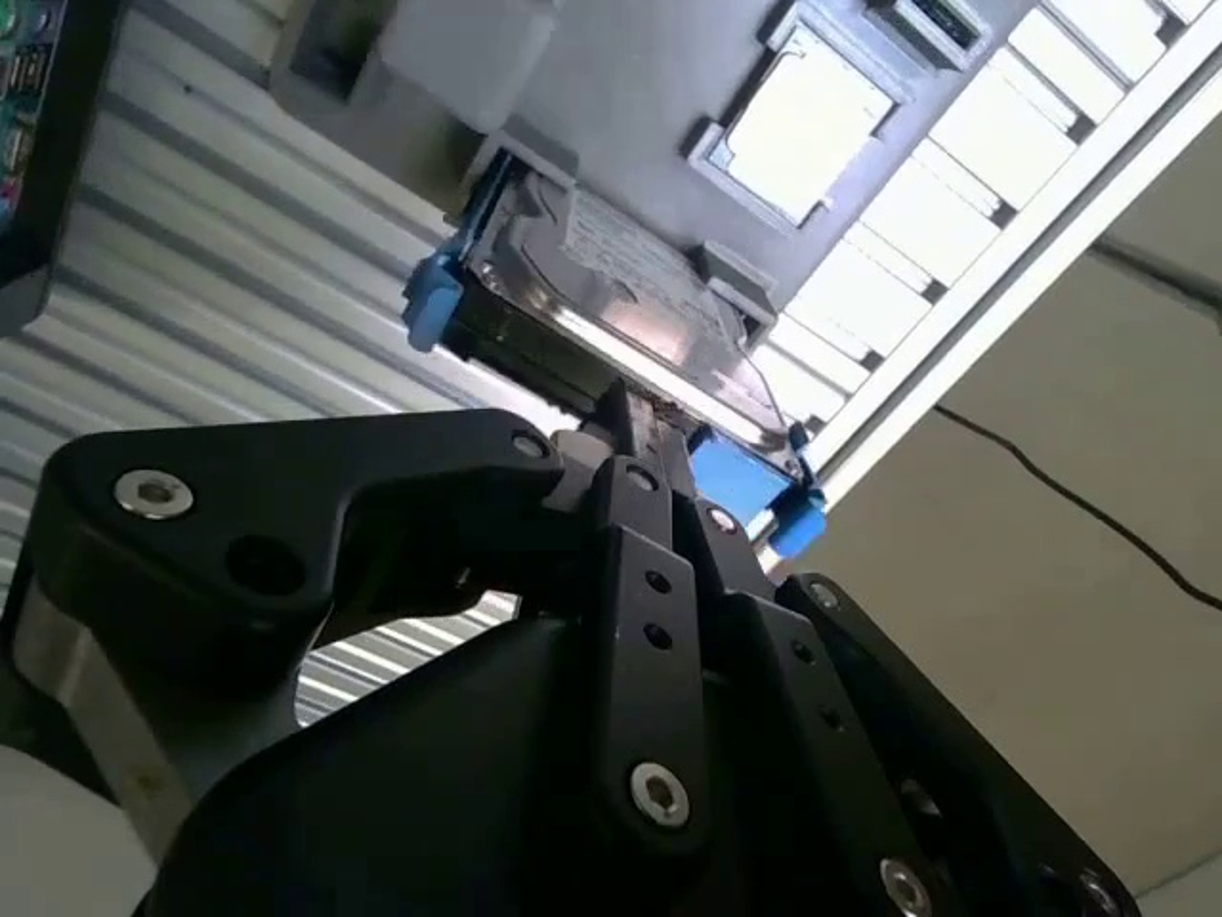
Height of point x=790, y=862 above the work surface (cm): 27.8
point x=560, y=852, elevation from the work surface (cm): 28.1
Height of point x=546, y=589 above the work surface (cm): 23.7
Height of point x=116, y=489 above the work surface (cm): 25.9
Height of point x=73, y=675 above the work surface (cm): 26.8
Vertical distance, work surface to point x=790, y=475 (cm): 15.5
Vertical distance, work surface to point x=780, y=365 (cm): 0.0
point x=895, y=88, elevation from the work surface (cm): 1.8
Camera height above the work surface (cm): 31.5
